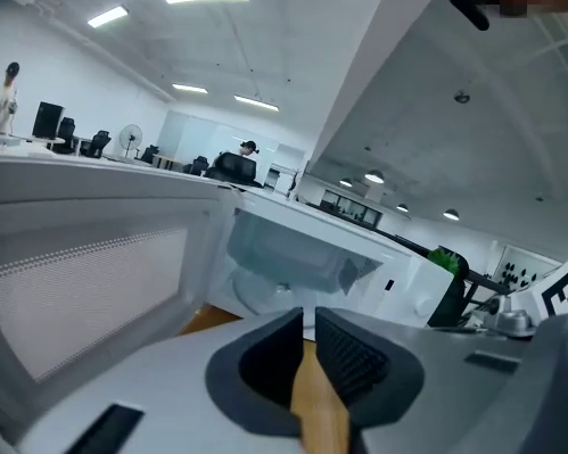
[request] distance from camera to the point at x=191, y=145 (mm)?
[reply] 4011 mm.
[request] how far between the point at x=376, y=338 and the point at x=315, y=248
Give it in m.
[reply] 0.456 m.
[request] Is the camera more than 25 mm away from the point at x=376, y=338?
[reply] Yep.
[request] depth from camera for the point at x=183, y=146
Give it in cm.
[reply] 399.5 cm.
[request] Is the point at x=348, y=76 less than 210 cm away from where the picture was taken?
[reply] Yep.
